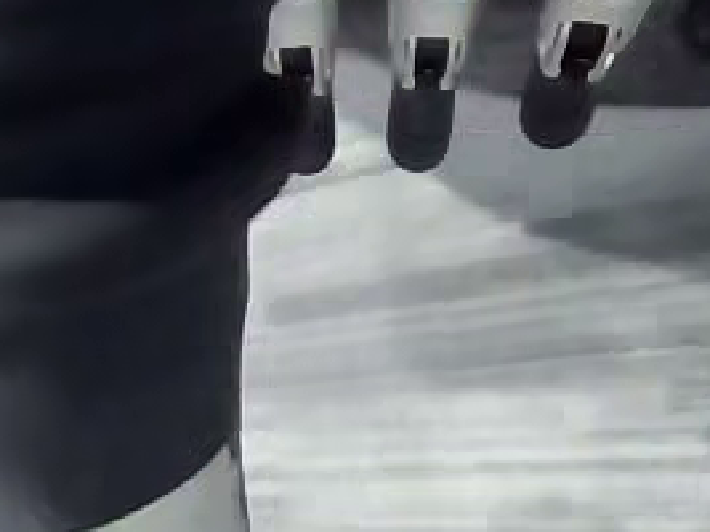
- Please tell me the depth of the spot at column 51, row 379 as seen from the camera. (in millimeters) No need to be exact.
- around 60 mm
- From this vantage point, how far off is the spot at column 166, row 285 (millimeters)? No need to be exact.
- around 61 mm
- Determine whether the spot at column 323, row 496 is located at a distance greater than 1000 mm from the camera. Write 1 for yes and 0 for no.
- 0
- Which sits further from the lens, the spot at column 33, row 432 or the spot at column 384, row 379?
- the spot at column 384, row 379
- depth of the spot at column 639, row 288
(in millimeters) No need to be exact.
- around 603 mm
